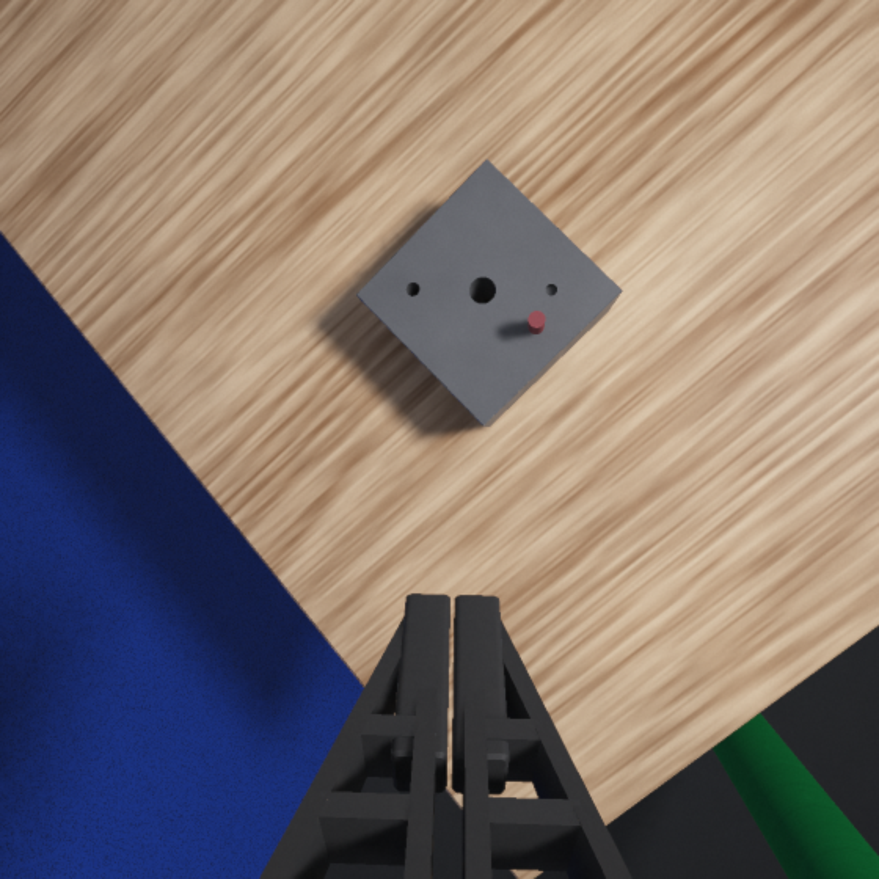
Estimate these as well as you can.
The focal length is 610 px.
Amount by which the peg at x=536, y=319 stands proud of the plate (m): 0.016
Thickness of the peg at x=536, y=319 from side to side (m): 0.006
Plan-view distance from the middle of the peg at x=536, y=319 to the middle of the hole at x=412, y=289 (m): 0.052
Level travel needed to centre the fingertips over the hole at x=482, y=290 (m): 0.086
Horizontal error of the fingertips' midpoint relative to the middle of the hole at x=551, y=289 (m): 0.088
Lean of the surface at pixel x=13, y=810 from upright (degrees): 0
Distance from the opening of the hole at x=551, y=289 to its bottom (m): 0.004
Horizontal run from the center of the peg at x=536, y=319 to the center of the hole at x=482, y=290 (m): 0.026
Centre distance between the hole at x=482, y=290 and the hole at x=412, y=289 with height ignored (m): 0.028
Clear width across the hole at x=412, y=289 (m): 0.006
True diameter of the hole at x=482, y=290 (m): 0.011
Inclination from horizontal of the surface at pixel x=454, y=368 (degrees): 0
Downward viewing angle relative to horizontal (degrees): 82
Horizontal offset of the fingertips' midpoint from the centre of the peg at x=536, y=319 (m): 0.073
